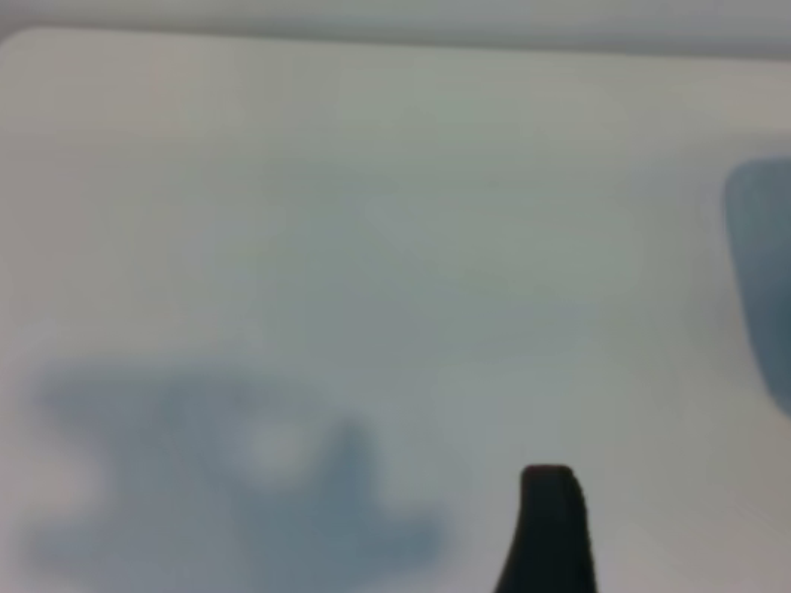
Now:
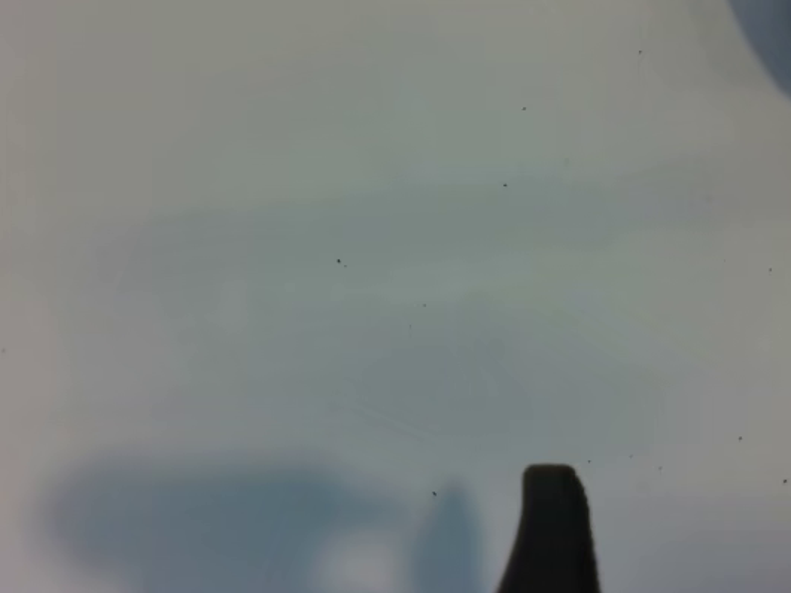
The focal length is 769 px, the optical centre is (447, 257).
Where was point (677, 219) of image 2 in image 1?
[655, 516]
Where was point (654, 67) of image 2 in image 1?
[665, 353]
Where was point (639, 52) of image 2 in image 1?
[655, 335]
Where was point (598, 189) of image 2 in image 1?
[593, 471]
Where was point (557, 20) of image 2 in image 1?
[591, 285]
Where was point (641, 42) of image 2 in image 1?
[659, 324]
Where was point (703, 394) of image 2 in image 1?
out of view
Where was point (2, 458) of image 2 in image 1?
out of view
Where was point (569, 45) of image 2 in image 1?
[597, 314]
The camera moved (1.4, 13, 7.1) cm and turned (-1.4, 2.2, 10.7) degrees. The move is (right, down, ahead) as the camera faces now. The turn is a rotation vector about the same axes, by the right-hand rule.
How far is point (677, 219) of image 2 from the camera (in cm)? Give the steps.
In image 1: (655, 516)
Lens distortion: small
Corrected for the turn = (655, 516) rotated by (1.4, -2.2, -10.7) degrees = (664, 453)
Disparity in y = 453 - 219 = 234 px
Pixels from centre = 453 - 257 = 196 px
Depth = (focal length * move down - pixels from centre * move ahead) / disparity = (769 * 13 - 196 * 7.1) / 234 = (9997 - 1391.6) / 234 = 8605.4 / 234 = 36.8 cm
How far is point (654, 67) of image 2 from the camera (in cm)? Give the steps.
In image 1: (665, 353)
Lens distortion: small
Corrected for the turn = (665, 353) rotated by (1.4, -2.2, -10.7) degrees = (645, 294)
Disparity in y = 294 - 67 = 227 px
Pixels from centre = 294 - 257 = 37 px
Depth = (focal length * move down - pixels from centre * move ahead) / disparity = (769 * 13 - 37 * 7.1) / 227 = (9997 - 262.7) / 227 = 9734.3 / 227 = 42.9 cm
